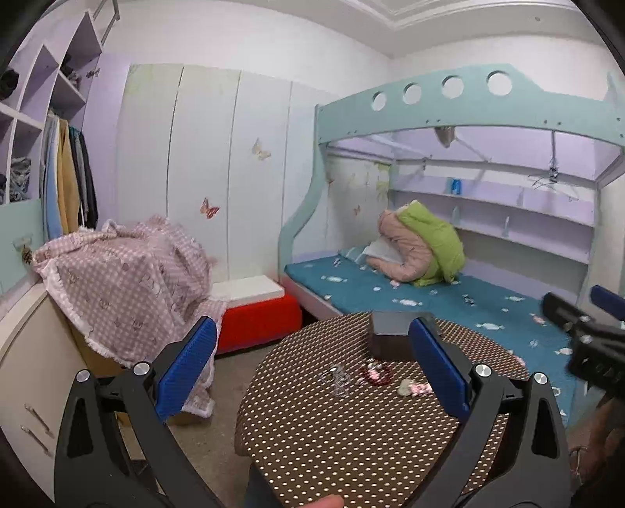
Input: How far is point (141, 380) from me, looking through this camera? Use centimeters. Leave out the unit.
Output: 5.5
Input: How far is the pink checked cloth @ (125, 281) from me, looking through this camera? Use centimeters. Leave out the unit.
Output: 57.8
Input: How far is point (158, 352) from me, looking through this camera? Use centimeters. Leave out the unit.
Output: 66.7
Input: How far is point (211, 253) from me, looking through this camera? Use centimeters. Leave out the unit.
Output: 147.7
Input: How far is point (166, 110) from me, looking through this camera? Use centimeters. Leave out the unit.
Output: 106.4
